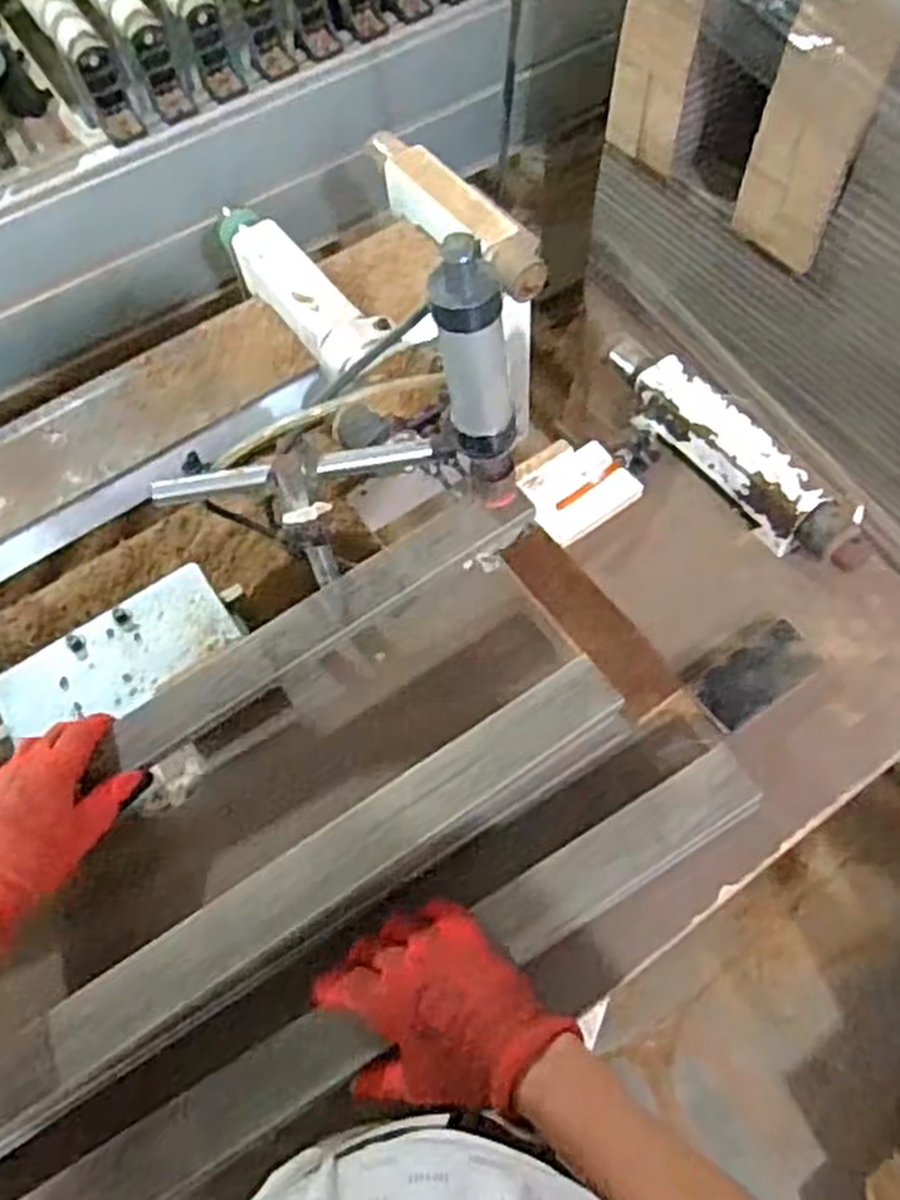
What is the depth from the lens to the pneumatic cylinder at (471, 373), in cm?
62.7
